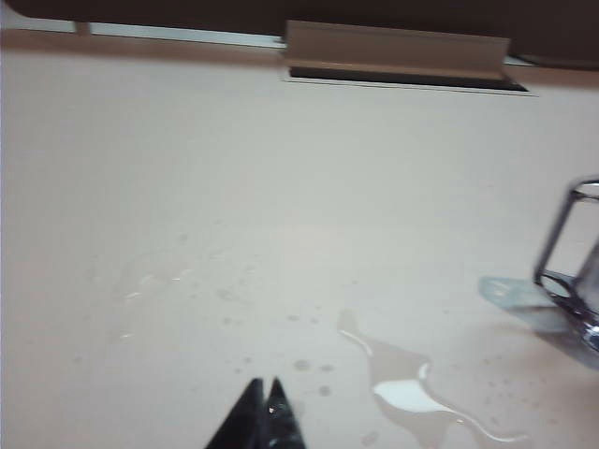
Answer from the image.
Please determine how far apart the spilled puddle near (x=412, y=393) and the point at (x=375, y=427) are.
The distance of the spilled puddle near (x=412, y=393) from the point at (x=375, y=427) is about 3.0 cm.
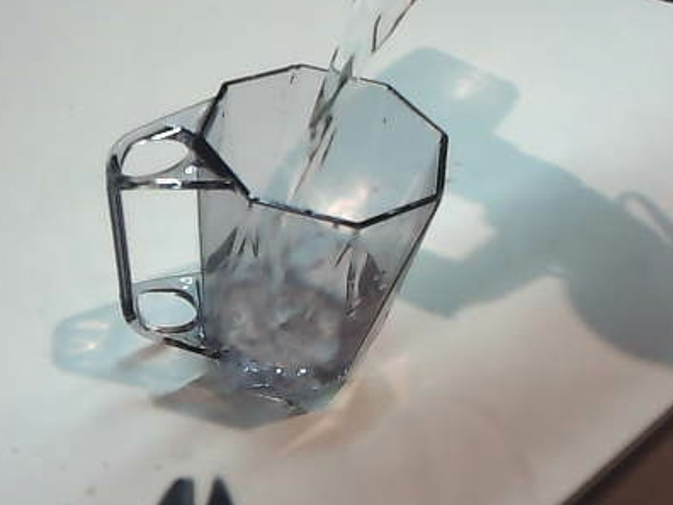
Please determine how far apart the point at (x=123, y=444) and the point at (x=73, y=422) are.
The distance of the point at (x=123, y=444) from the point at (x=73, y=422) is about 1.9 cm.
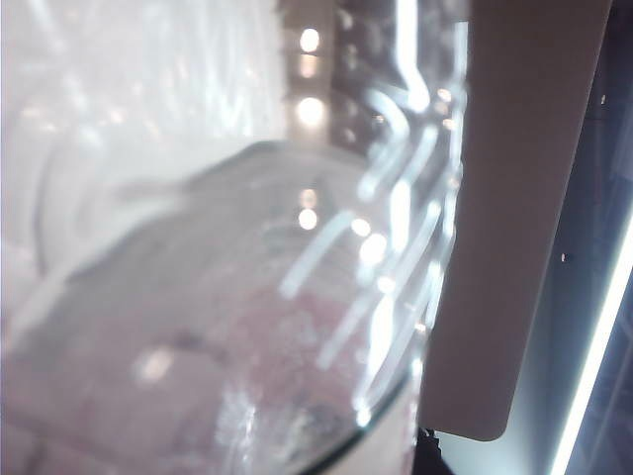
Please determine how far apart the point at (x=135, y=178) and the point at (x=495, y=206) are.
The distance of the point at (x=135, y=178) from the point at (x=495, y=206) is about 39.6 cm.
